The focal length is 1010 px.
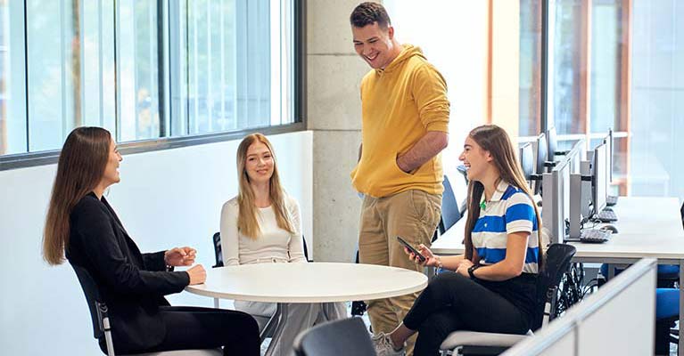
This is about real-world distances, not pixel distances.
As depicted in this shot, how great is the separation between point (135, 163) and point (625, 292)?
127 inches

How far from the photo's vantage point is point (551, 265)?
149 inches

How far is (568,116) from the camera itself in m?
8.23

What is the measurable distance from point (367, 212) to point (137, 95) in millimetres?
1281

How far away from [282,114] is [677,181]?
3.24 metres

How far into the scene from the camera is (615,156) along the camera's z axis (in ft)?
26.6

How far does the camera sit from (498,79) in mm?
8234

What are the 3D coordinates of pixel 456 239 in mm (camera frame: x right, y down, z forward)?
(536, 291, 4727)

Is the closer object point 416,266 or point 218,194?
point 416,266

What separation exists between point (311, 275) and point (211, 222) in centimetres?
203

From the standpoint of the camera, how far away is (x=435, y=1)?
27.2 feet

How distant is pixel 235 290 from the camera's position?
340 centimetres

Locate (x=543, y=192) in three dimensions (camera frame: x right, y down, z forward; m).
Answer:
(0.88, 0.06, 4.39)

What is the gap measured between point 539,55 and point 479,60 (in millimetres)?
491

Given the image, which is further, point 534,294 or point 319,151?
point 319,151

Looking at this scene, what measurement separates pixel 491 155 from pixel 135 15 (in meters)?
1.94

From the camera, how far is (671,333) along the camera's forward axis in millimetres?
5172

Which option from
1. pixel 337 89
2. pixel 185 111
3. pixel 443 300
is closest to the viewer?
pixel 443 300

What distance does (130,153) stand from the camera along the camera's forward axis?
4.72m

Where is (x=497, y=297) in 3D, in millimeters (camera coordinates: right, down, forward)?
(585, 453, 3799)

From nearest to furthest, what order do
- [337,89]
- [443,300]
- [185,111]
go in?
[443,300], [185,111], [337,89]

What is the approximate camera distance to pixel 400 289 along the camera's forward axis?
11.3 feet

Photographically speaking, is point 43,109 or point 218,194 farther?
point 218,194
